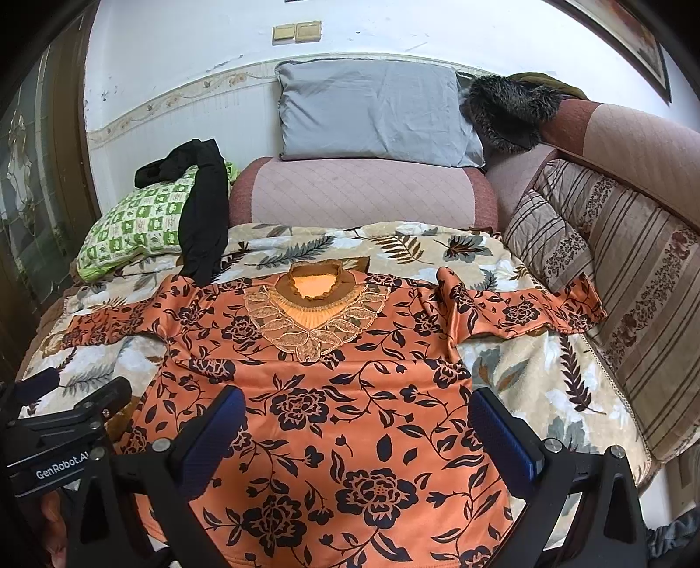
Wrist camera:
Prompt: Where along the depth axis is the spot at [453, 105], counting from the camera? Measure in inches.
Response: 24 in

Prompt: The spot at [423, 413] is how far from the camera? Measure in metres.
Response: 0.30 m

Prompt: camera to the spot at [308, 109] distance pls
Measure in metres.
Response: 0.63 m

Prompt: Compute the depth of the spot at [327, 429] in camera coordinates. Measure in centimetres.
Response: 28 cm

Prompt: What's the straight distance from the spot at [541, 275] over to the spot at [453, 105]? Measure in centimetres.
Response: 58 cm

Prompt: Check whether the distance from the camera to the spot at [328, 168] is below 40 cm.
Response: no

